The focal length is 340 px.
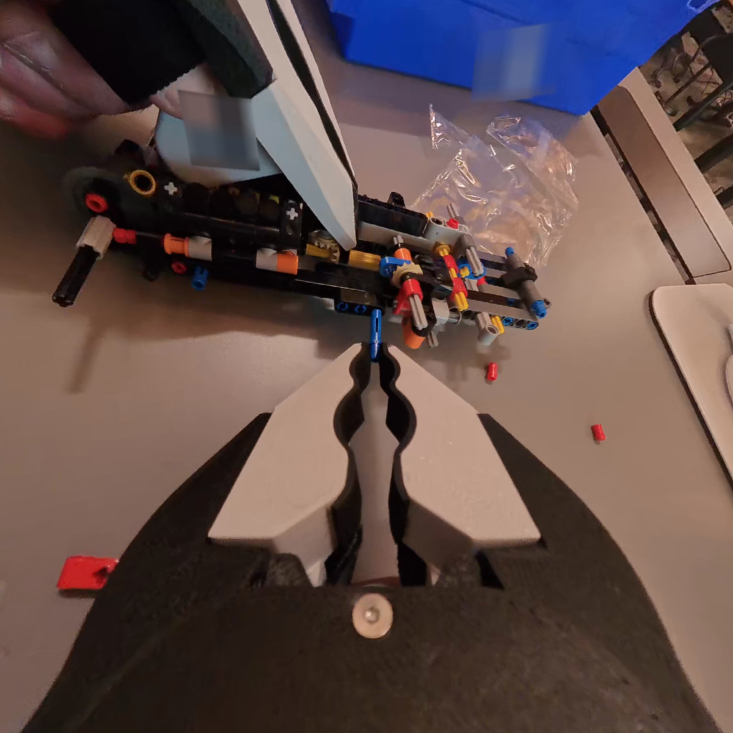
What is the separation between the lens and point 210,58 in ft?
0.324

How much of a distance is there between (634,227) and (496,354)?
0.783 feet

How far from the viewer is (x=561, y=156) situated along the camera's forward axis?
29.8cm

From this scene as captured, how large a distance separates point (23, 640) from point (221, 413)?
0.282 ft

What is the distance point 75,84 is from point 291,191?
2.88 inches

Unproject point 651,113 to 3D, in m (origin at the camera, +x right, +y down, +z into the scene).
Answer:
(0.354, -0.313, 0.424)

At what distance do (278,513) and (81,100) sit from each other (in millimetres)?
159

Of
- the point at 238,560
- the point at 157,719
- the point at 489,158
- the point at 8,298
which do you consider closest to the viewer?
the point at 157,719

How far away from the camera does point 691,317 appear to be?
29.4 centimetres

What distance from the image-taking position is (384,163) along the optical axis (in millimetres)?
227

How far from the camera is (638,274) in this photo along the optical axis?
293mm

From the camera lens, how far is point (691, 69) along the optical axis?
288.8 centimetres

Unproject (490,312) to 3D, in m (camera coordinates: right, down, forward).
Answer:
(0.061, -0.026, 0.166)

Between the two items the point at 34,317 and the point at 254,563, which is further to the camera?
the point at 34,317

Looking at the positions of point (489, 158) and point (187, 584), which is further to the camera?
point (489, 158)

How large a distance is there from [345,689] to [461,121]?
338mm

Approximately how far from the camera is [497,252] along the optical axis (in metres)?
0.232

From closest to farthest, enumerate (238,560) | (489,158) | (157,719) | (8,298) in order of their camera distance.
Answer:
(157,719)
(238,560)
(8,298)
(489,158)

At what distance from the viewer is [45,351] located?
0.426 ft

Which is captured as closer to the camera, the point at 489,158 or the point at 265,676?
the point at 265,676

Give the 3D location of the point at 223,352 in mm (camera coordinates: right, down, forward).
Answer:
(-62, -6, 152)

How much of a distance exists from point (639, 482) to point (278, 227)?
0.258m

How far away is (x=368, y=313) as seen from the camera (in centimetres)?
15.7
